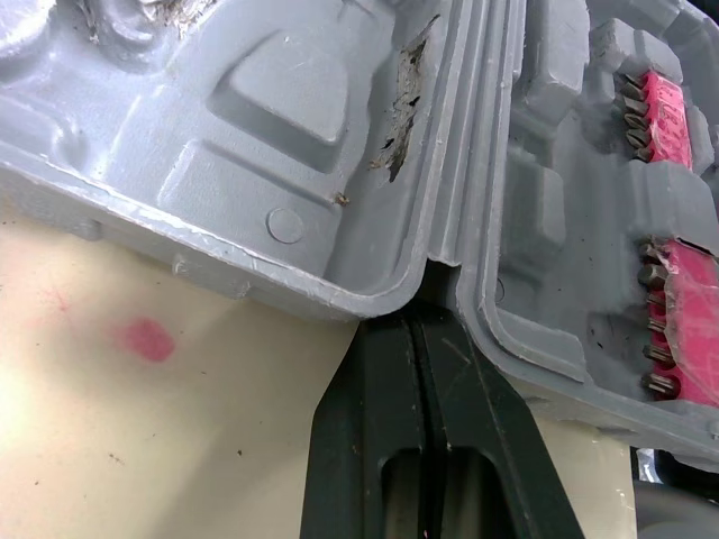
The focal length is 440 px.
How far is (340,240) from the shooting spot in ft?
0.327

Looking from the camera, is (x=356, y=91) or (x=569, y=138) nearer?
(x=356, y=91)

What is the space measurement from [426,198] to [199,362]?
0.054 meters

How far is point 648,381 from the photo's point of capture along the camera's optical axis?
11.3cm

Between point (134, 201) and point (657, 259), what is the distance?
0.131 meters

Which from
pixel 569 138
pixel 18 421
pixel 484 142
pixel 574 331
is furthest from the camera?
pixel 569 138

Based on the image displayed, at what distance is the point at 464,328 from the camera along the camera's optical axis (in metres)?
0.078

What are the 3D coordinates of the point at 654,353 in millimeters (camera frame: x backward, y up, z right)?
(-115, -23, 77)

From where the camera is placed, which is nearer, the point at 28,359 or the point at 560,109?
the point at 28,359

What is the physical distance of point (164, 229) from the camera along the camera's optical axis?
6.6 centimetres

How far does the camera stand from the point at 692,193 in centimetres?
13.5

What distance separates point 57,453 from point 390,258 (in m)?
0.065

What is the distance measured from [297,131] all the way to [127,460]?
7.3cm

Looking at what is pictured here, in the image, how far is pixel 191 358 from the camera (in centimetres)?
8.6

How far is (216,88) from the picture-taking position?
0.099m

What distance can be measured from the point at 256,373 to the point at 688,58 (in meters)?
0.216

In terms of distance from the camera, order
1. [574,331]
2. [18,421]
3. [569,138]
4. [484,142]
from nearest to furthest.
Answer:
[18,421]
[484,142]
[574,331]
[569,138]

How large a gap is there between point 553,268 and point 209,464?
0.312 feet

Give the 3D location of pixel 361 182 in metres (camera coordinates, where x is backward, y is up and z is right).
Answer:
(-0.107, 0.020, 0.000)

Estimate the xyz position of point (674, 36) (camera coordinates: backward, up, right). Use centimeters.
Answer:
(-19.1, 9.9, 13.6)

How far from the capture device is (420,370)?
0.069 metres

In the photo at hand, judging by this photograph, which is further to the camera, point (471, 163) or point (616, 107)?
point (616, 107)

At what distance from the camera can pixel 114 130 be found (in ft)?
0.284
